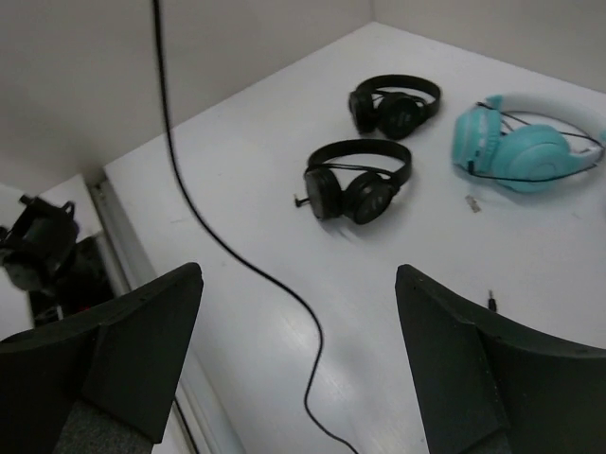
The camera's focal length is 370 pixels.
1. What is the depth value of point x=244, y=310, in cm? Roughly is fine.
45
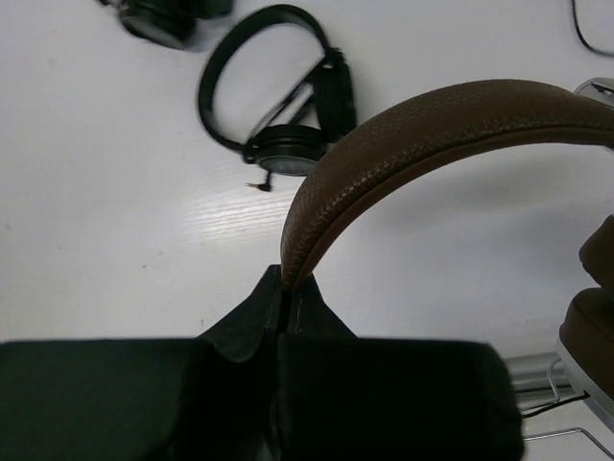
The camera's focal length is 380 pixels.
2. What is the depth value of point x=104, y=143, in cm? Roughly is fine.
42
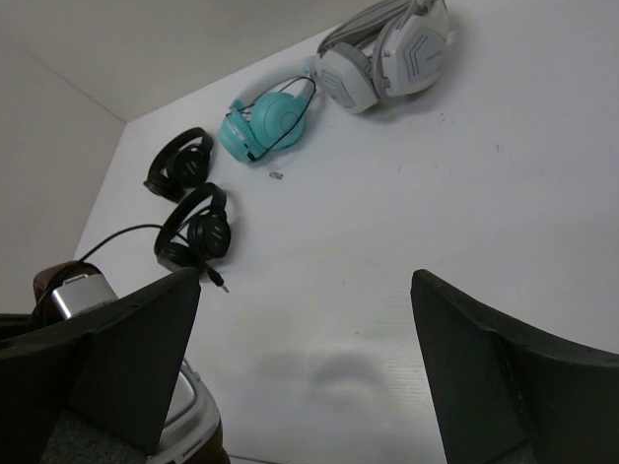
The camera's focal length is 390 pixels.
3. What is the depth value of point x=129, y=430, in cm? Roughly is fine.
10
